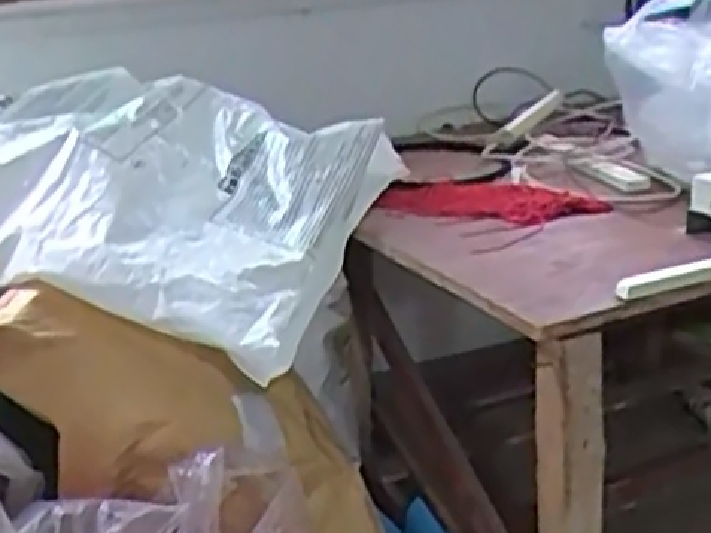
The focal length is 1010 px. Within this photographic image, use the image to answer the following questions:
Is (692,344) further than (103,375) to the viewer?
Yes

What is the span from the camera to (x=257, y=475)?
4.018 ft

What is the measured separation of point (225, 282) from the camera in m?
1.21

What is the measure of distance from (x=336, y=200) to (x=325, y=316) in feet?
0.99

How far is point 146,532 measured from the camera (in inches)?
44.39

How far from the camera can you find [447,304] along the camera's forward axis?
77.70 inches

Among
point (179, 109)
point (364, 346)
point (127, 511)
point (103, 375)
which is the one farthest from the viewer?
point (364, 346)

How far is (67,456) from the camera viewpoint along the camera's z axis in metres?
1.20

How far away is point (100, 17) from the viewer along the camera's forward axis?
1.68 metres

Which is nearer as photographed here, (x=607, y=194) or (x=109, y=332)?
(x=109, y=332)

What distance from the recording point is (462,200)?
1.46m

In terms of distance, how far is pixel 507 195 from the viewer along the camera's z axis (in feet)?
4.79

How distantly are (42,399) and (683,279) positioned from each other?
734 mm

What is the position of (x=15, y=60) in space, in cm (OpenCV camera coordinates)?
(-54.4, -33.1, 159.6)

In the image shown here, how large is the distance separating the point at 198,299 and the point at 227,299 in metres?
0.06

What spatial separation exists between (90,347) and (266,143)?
0.39 m

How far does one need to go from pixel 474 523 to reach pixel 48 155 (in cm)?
79.2

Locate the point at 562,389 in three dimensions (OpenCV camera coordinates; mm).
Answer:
(240, 143, 1187)

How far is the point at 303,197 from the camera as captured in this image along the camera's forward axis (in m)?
1.34

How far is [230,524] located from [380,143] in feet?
2.08

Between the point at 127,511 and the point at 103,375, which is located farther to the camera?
the point at 103,375

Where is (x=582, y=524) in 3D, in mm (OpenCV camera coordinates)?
(276, 315, 1247)

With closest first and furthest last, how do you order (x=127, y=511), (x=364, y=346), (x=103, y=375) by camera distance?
(x=127, y=511) < (x=103, y=375) < (x=364, y=346)
